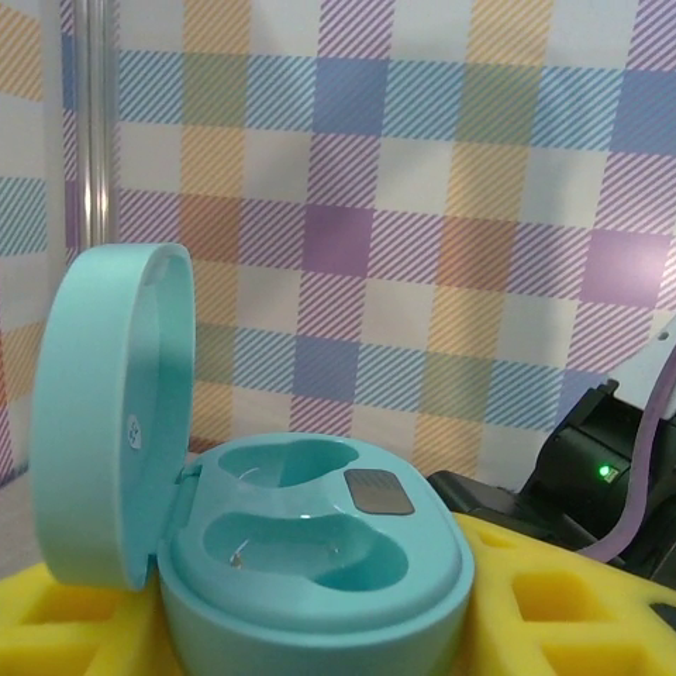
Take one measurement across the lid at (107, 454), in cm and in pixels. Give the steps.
Real size ~ 4.4 cm
Opposite edges: (98, 585), (124, 244)
Size in pixels = sqrt((124 - 98)**2 + (585 - 244)**2) = 342 px
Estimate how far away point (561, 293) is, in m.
0.684
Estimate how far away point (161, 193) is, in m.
0.757
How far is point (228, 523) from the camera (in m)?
0.084
